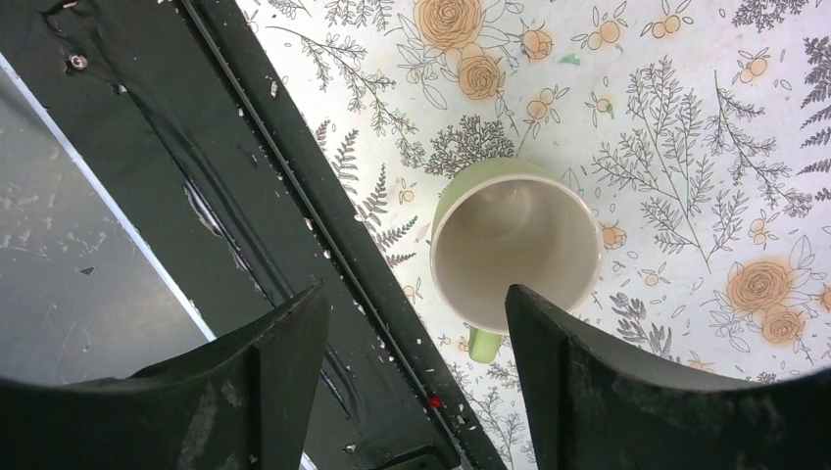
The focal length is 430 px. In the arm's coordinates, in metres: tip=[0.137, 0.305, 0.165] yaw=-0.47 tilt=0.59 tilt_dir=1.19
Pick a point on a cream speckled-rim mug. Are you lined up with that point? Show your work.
Cream speckled-rim mug: pixel (514, 224)
Going straight down, the gripper lands at: (433, 204)
Gap right in the picture ≈ 0.056 m
Gap up in the picture ≈ -0.014 m
Picture right, in the arm's axes = (cos(yaw), sin(yaw)) = (cos(-0.47), sin(-0.47)) = (0.892, -0.453)
Picture up, in the arm's axes = (-sin(yaw), cos(yaw)) = (0.453, 0.892)
Move = gap right × picture right + gap up × picture up = 0.056 × (0.892, -0.453) + (-0.014) × (0.453, 0.892) = (0.044, -0.038) m
New position = tip + move = (0.137, 0.305) + (0.044, -0.038) = (0.181, 0.267) m
Length of the move = √(0.044² + (-0.038)²) = 0.058 m
Lined up (within 0.02 m)? 0.058 ≥ 0.02, so no
